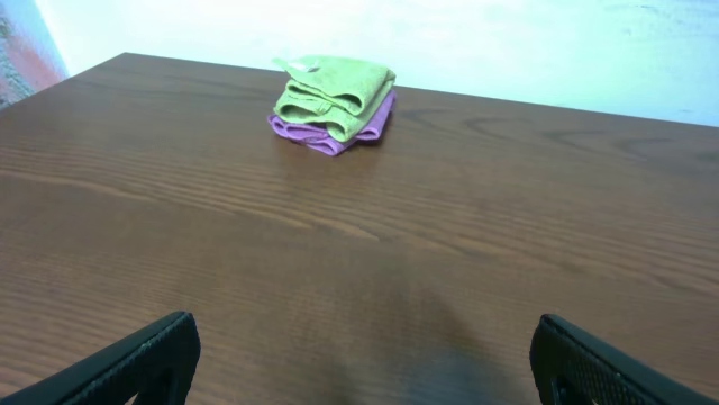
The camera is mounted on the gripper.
The approach depth from the fingertips to the cloth seen at (308, 134) is about 34.9 centimetres.
The lateral move that lines the hand up with the cloth seen at (308, 134) is 6.3 centimetres to the left.
